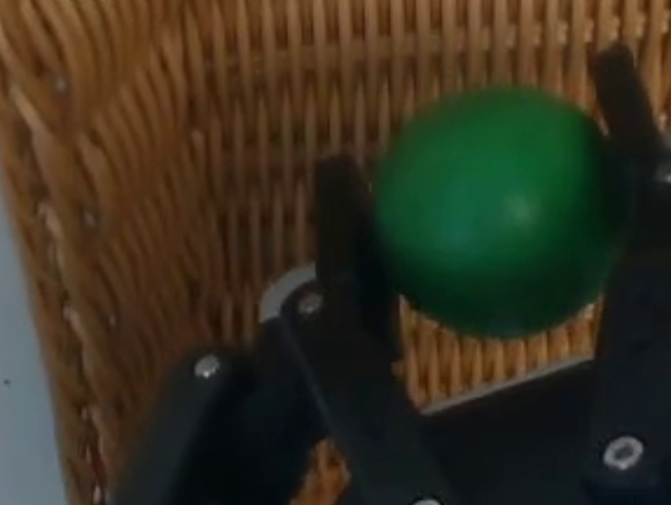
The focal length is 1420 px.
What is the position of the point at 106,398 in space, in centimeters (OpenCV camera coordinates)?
(-4.8, 3.1, 29.8)

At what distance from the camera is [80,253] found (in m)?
0.28

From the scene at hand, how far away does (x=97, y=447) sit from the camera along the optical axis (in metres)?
0.30

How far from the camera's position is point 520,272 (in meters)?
0.20

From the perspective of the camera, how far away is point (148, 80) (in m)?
0.29

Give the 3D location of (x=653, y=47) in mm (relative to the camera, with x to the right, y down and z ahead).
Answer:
(68, -43, 311)

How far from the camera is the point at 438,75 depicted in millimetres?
313

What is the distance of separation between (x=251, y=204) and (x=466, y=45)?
61 mm

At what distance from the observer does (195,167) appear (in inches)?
12.50

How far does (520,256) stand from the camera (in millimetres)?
196

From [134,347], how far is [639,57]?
126 mm

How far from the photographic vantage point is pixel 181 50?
11.87 inches

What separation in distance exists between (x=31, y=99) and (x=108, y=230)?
37 mm

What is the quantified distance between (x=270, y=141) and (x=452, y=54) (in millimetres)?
45

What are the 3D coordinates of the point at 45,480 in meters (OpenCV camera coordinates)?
(-0.080, 0.063, 0.389)

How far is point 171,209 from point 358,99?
0.155 ft

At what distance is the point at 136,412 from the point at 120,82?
0.07 m

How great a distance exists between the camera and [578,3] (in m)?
0.30
